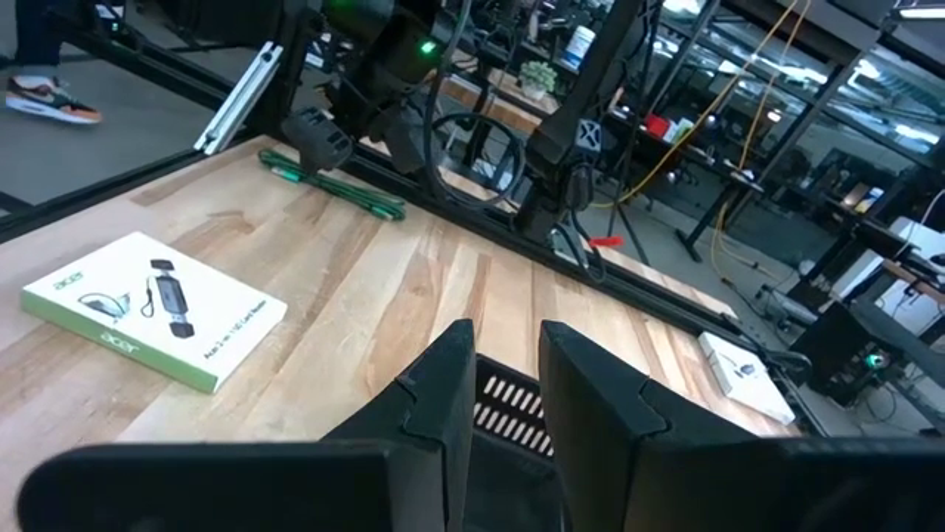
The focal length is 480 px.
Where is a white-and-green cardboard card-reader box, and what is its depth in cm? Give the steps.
Position in the image: (136, 296)
Opposite edges: (68, 265), (252, 349)
Size in pixels = √((252 - 68)² + (349 - 265)²) = 202 px
True size ≈ 11.7 cm
Depth = focal length · true size / size in pixels = 480 · 11.7 / 202 = 27.8 cm
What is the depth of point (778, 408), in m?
0.554
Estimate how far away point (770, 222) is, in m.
4.200
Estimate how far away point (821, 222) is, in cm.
396.1
